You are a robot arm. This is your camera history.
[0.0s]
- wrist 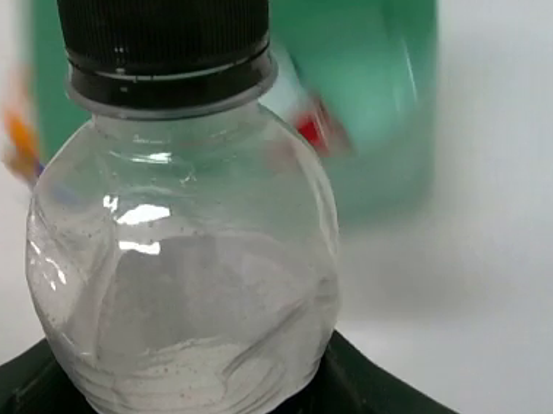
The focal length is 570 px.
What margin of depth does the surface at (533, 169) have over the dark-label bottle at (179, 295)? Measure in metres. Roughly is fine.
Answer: 0.36 m
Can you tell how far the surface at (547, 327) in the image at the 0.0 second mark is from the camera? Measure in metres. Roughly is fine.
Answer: 0.43 m
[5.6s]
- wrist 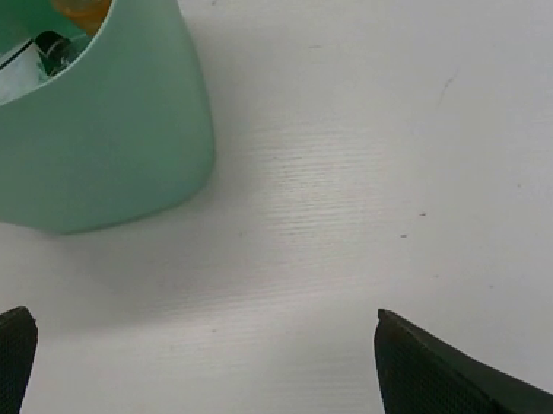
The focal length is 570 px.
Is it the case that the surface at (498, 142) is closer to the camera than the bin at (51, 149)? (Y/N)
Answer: N
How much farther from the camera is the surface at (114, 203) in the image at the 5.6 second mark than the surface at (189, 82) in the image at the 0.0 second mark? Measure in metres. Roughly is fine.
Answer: 0.32 m
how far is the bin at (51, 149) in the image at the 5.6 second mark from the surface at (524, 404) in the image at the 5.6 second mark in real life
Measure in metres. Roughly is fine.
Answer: 0.25 m
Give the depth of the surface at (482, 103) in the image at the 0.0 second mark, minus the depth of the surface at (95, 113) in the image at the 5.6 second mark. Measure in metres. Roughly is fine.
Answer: 0.20 m
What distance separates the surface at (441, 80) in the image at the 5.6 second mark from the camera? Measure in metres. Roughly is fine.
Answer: 0.47 m
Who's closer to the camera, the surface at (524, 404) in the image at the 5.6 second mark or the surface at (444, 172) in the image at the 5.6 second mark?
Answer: The surface at (524, 404) in the image at the 5.6 second mark
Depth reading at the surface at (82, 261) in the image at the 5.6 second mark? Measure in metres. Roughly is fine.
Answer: 0.47 m
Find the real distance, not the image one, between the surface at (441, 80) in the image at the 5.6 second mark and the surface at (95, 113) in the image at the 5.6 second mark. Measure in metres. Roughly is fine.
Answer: 0.30 m
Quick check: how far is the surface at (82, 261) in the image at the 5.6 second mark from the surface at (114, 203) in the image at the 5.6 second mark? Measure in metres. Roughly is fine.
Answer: 0.10 m
